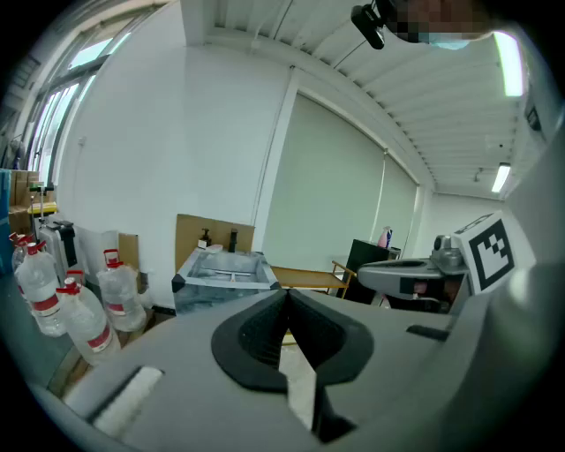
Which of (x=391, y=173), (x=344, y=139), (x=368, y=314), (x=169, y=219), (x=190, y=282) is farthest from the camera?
(x=391, y=173)

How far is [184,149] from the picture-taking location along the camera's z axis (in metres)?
0.777

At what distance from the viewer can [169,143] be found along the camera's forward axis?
2.357ft

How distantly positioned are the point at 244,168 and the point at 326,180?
0.902 m

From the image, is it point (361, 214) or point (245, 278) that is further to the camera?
point (361, 214)

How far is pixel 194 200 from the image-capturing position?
0.875 meters

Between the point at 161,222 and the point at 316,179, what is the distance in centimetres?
147.1

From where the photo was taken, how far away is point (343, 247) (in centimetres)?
170.9

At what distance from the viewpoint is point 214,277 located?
2.509 feet

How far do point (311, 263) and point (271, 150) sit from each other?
127.7 cm

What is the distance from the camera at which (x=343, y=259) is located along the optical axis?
175.6 centimetres

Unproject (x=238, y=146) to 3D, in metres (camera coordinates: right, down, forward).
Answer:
(-0.343, -0.613, 0.914)

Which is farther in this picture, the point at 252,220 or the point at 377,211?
the point at 377,211

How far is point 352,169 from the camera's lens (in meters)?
1.540

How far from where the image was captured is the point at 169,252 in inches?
33.81

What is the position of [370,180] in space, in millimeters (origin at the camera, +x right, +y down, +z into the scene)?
(1279, -659, 1701)

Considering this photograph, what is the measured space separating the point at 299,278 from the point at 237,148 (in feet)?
3.771

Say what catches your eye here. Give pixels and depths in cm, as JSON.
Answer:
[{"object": "basin", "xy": [190, 281], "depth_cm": 47.9}]
